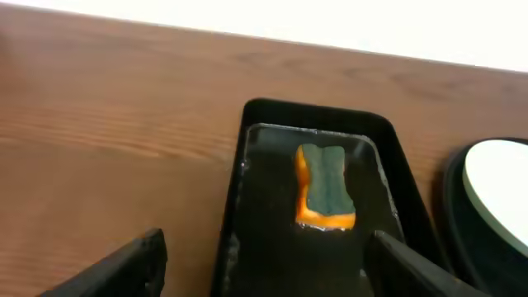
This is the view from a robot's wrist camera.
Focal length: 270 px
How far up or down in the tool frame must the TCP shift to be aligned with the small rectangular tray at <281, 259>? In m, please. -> 0.122 meters down
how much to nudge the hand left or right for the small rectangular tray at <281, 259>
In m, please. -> 0.014 meters to the right
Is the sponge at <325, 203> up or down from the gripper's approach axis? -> down
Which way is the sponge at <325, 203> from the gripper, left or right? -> right
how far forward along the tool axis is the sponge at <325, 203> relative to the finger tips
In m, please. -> 0.138 meters
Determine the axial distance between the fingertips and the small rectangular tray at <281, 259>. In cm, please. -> 10.1 centimeters
